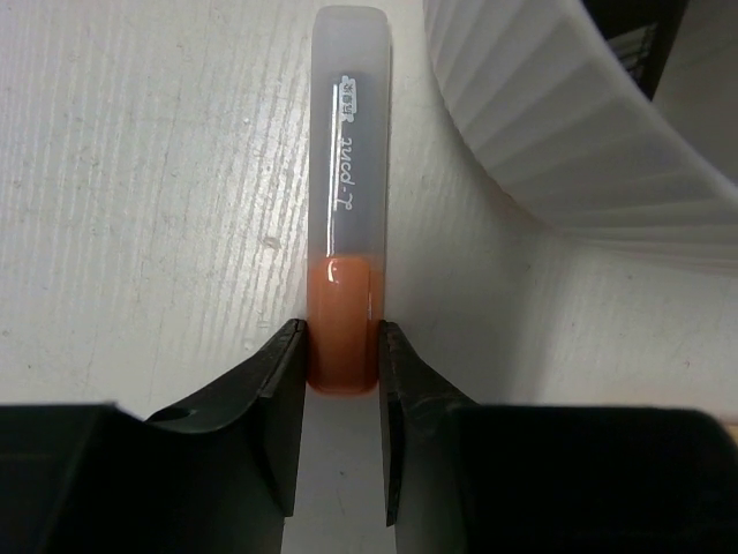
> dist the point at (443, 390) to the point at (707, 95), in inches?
I'd say 3.1 in.
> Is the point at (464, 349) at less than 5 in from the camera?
no
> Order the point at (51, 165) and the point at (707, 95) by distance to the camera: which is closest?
Closer: the point at (707, 95)
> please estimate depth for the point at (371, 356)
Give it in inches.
That's 5.7 in.
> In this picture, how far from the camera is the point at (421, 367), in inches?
4.0 in from the camera.
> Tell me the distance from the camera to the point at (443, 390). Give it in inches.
It's about 3.5 in away.
